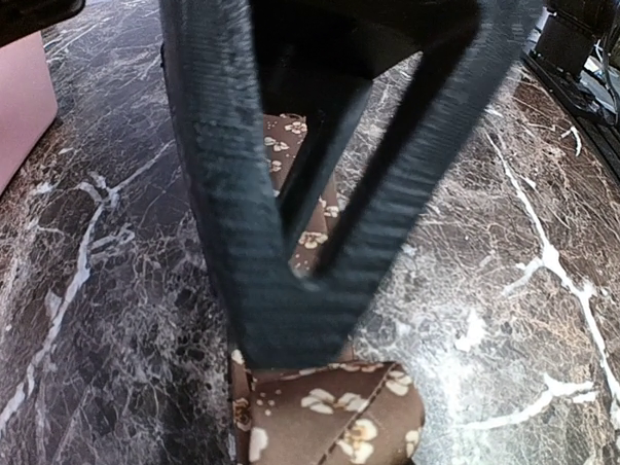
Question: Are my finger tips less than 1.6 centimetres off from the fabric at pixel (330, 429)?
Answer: no

